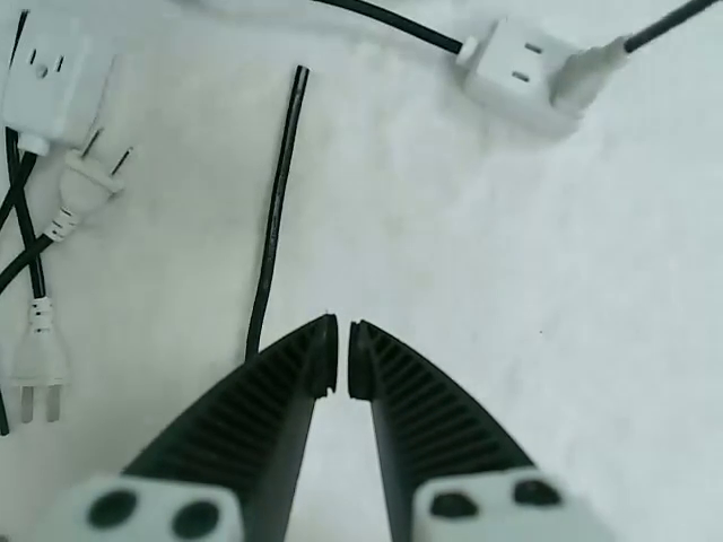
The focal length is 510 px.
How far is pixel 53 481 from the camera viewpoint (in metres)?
0.235

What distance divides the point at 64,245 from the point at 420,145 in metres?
0.166

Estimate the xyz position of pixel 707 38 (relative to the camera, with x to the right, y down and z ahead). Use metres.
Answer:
(0.146, -0.093, 0.211)

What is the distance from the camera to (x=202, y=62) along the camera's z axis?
0.230 meters

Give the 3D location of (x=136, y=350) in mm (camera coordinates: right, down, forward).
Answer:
(-99, 39, 232)

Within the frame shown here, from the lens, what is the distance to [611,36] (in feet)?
0.704

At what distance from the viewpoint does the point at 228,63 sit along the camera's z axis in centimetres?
22.9

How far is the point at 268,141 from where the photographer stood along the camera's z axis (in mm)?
227

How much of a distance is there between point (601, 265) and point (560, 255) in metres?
0.017

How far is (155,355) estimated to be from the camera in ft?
0.759

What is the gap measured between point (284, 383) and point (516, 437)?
0.488 feet

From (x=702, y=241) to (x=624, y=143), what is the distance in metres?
0.051

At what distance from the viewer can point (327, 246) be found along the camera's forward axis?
0.225 metres

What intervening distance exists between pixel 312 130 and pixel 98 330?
13.2 cm

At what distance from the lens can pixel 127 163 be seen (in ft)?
0.762

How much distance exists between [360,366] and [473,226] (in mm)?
116

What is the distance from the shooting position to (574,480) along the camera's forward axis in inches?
8.56

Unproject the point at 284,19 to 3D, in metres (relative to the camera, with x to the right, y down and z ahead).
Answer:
(-0.031, -0.107, 0.227)
